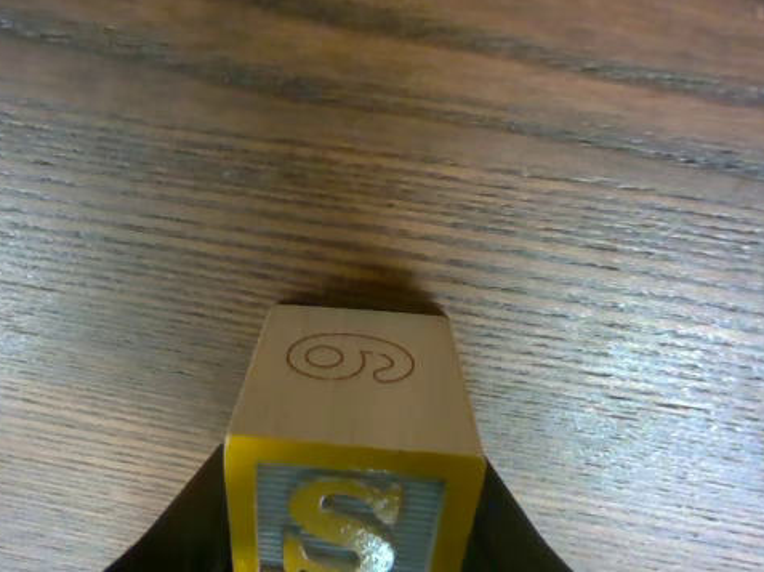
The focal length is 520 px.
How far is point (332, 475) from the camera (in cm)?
6.3
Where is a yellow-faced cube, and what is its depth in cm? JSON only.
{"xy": [356, 459], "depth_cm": 6.2}
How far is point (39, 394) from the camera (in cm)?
10.4
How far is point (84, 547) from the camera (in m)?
0.125
